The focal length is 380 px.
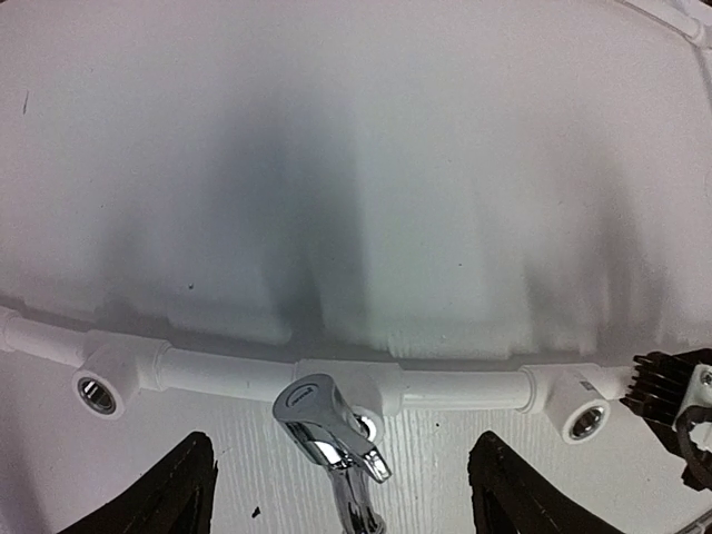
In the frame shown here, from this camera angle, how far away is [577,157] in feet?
0.863

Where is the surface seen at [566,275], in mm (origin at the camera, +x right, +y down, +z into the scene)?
(167, 11, 254)

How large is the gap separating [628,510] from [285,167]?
43.7 cm

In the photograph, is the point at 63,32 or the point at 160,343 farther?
the point at 63,32

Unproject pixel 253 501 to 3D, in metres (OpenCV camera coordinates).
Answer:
(-0.068, 0.175, 0.232)

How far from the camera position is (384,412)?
21.0 centimetres

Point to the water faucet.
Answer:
[322,415]

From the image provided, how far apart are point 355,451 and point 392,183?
0.574 ft

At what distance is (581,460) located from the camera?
24.2cm

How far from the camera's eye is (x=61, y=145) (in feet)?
0.819

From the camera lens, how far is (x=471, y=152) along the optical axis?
25.9cm

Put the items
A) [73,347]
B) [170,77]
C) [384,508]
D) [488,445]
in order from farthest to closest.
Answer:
[170,77], [384,508], [73,347], [488,445]

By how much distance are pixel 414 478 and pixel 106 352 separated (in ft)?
0.739

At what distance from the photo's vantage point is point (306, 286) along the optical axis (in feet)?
0.811

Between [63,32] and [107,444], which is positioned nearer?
[107,444]

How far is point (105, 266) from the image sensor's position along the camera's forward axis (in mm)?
243

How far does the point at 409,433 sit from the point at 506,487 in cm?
18.4

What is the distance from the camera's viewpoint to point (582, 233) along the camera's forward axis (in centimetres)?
25.8
